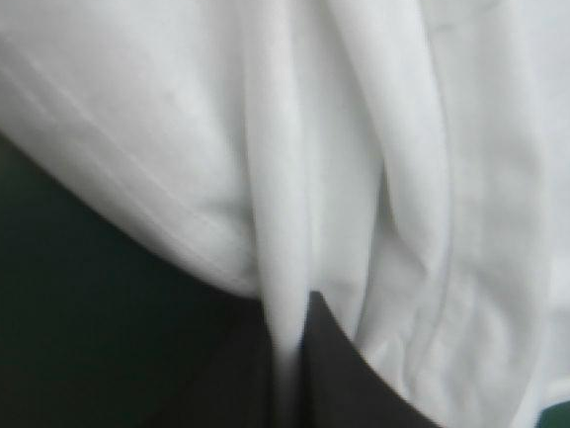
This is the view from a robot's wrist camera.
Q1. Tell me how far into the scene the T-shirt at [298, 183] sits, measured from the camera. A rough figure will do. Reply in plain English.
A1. 0.11 metres, roughly.

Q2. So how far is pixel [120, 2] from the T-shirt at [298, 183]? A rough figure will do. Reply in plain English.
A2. Estimated: 0.05 metres.

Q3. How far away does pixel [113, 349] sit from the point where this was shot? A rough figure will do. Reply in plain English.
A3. Around 0.12 metres.

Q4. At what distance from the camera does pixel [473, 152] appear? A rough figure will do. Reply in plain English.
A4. About 0.12 metres from the camera.

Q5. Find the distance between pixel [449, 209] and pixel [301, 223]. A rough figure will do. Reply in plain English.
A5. Roughly 0.04 metres.

